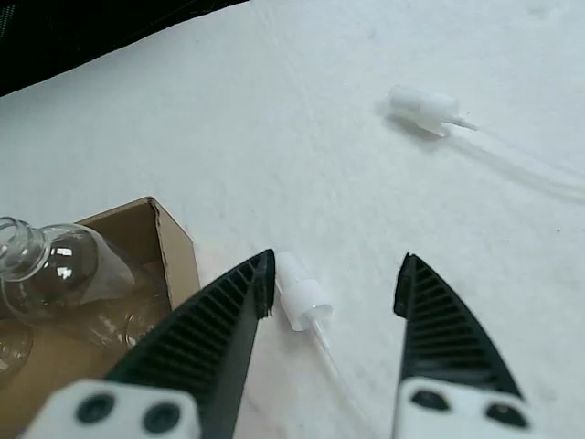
Assess if the bare bottle at (46, 266) is at a larger distance from the camera than the point at (101, 58).
Answer:
Nope.
Tell me whether the point at (233, 418) is closer to the camera than the point at (116, 201).
Answer:
Yep.
Depth of the point at (247, 251) from the viewer?
Answer:
26.1 cm.
Between the point at (116, 201) and the bare bottle at (46, 266), what's the distance?
Answer:
About 16.2 cm.
Which is further into the scene, the point at (338, 319) or the point at (427, 422)?
Answer:
The point at (338, 319) is farther.
More than 11 cm between the camera and the point at (526, 364)?
Answer:
Yep.
Could you tell me how far apart the point at (101, 58) and the point at (338, 319) really are?
Answer:
I get 37.1 cm.
What's the 3D distance the point at (526, 364) to the point at (427, 422)?
Answer:
Just about 15.8 cm.
